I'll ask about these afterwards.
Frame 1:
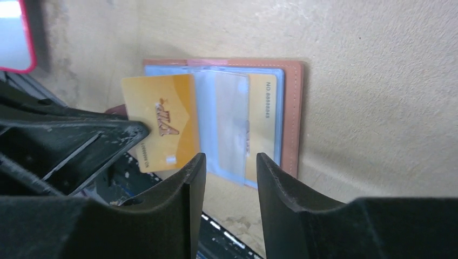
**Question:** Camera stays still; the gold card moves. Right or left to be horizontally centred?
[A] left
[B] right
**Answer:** [B]

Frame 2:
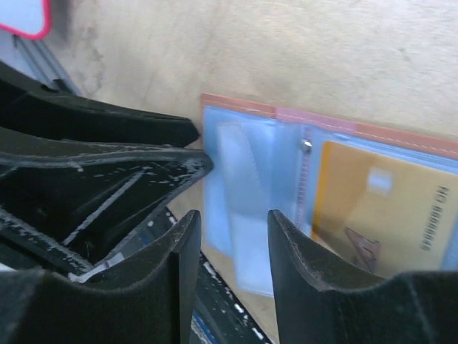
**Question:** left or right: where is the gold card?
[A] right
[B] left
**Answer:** [A]

